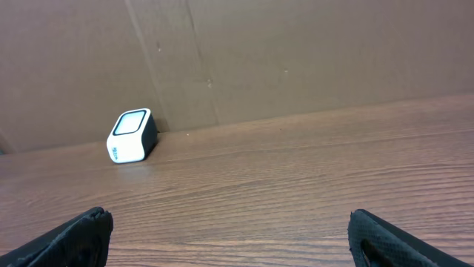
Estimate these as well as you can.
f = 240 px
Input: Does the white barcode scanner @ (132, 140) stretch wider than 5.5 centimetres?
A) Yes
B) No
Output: A) Yes
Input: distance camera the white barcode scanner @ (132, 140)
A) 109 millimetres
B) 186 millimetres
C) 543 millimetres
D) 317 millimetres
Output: C) 543 millimetres
